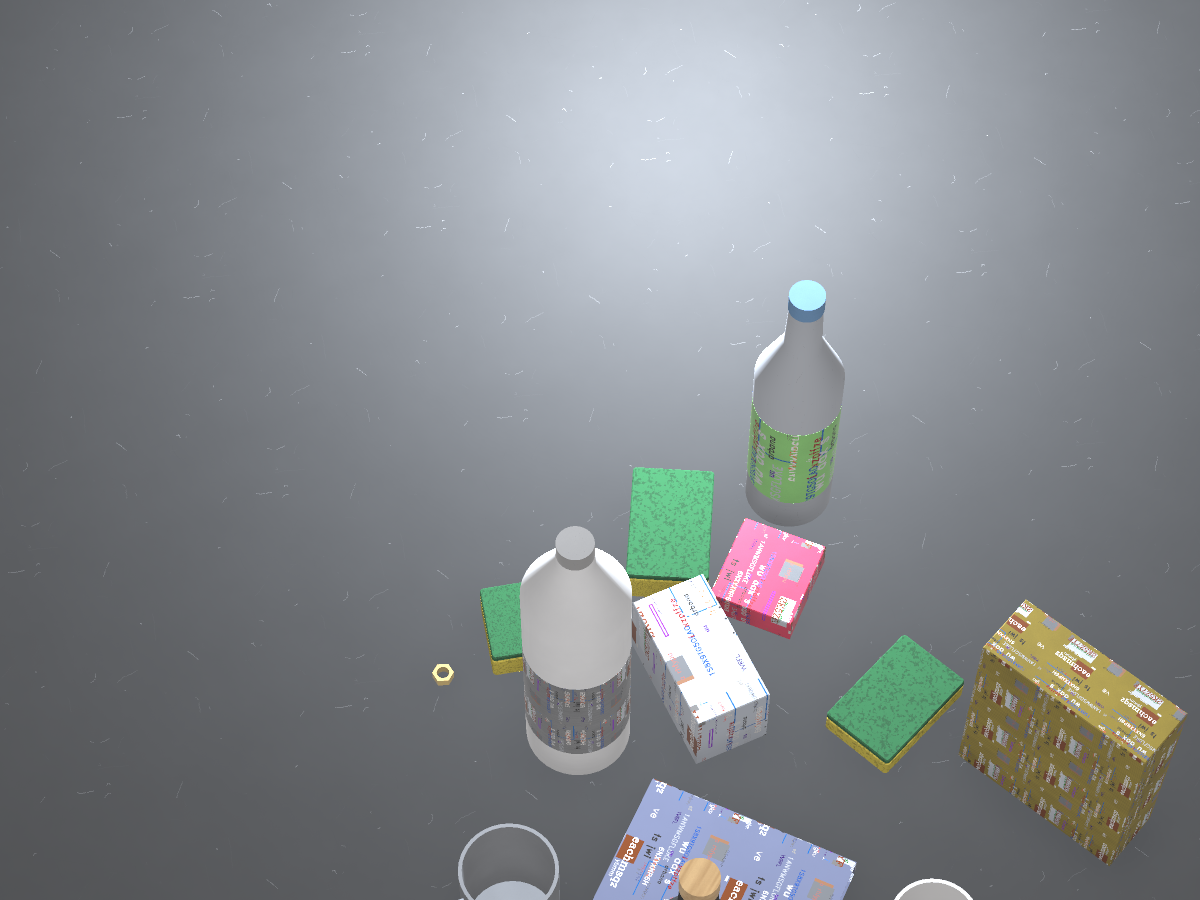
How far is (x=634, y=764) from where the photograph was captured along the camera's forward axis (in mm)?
2503

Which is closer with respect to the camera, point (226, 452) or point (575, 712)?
point (575, 712)

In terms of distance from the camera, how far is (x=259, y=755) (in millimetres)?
2508

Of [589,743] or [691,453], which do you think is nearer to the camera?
[589,743]

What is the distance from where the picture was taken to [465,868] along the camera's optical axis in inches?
92.89

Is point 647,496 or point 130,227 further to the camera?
point 130,227

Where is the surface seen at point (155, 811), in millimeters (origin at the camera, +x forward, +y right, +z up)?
(2481, -371, -301)

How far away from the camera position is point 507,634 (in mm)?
2532

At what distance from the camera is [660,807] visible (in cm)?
245.9

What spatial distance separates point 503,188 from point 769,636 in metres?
0.538

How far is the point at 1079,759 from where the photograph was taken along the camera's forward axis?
2.360 meters

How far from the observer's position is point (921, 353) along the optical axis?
8.935ft

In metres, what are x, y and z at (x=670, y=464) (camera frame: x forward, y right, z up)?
(2.660, 0.063, -0.013)

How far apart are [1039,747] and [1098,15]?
0.872m

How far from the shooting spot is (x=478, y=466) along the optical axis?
2659mm

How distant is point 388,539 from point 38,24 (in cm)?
69.3

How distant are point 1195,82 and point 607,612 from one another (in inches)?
37.64
